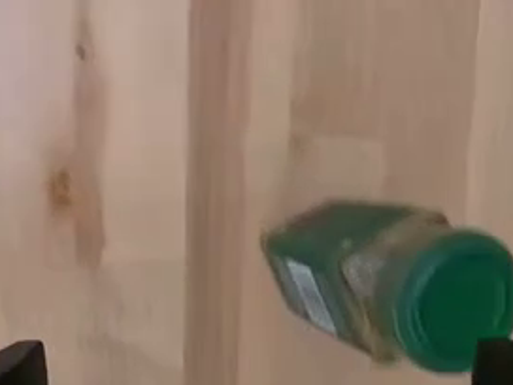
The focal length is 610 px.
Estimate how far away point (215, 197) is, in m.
0.27
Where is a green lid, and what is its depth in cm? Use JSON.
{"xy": [447, 297], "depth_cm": 17.8}
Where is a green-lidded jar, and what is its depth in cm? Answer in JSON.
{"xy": [398, 280], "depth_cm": 18.1}
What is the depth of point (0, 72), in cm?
23.8
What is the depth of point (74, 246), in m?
0.26
